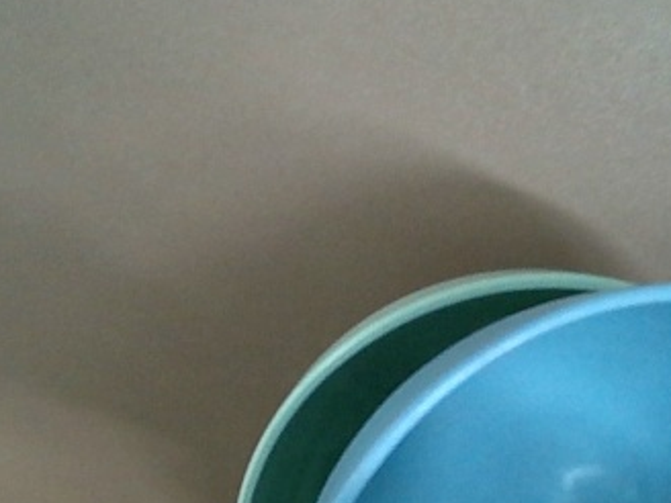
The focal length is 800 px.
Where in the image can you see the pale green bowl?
(342,434)

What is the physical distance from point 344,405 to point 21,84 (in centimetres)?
11.7

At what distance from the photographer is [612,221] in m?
0.207

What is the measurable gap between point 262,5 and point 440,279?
8.3cm

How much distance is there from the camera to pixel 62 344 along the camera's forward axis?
0.230 metres

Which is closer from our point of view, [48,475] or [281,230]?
[281,230]

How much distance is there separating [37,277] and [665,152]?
171 millimetres

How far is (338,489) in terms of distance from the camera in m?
0.130

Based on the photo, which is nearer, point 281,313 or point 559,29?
point 559,29

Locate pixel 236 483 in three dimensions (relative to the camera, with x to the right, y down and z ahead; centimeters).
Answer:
(-3.0, 7.1, 23.8)

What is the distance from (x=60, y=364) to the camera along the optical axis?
23.2 centimetres

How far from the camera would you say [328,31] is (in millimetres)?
201

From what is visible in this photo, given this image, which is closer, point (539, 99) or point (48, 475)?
point (539, 99)

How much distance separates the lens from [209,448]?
235 mm

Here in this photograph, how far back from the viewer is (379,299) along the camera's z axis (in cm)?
21.7

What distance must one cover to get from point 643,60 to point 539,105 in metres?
0.026

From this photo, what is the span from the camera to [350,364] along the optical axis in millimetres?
189

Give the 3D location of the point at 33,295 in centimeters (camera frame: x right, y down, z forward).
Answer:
(-8.6, 1.3, 22.6)
